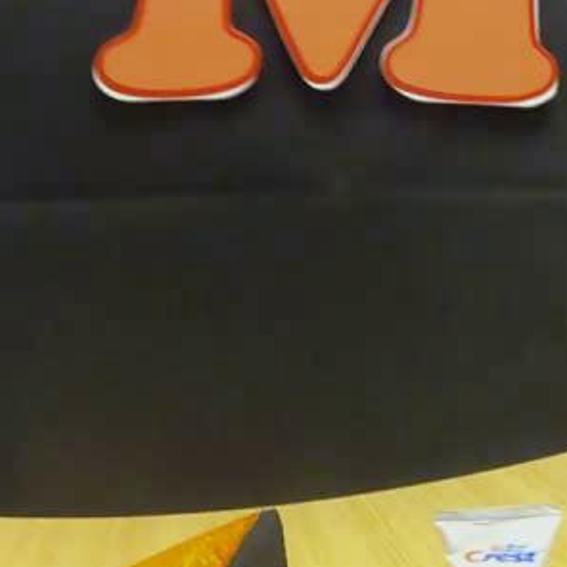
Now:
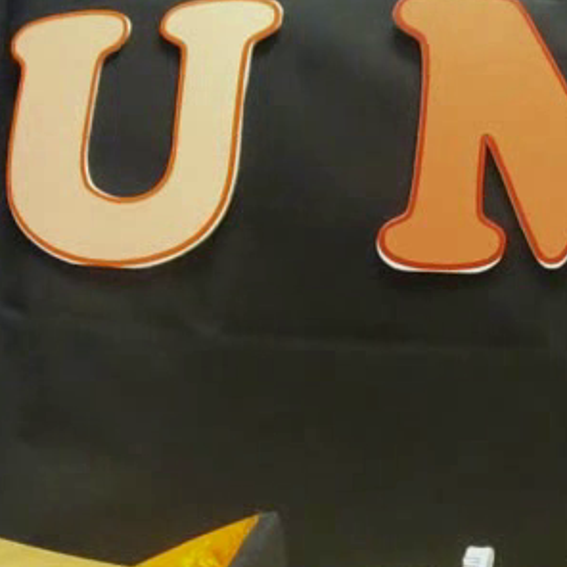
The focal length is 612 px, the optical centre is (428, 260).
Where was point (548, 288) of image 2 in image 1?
[321, 117]
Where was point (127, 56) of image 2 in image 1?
out of view
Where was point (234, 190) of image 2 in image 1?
out of view
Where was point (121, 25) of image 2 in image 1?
out of view
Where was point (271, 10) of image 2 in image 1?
out of view
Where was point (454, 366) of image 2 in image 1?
[204, 225]
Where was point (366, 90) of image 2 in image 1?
out of view
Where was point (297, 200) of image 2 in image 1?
[4, 31]
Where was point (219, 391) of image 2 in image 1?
out of view
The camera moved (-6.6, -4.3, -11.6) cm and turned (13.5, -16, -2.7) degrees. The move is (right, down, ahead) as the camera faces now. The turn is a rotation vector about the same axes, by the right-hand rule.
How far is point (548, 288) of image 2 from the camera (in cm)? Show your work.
Same point in image 1: (321, 117)
Lens distortion: too large to triangulate
Depth by eye ≈ 57.6 cm
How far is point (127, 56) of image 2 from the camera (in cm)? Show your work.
Same point in image 1: out of view, so can't triangulate
Depth by eye ≈ 54.5 cm
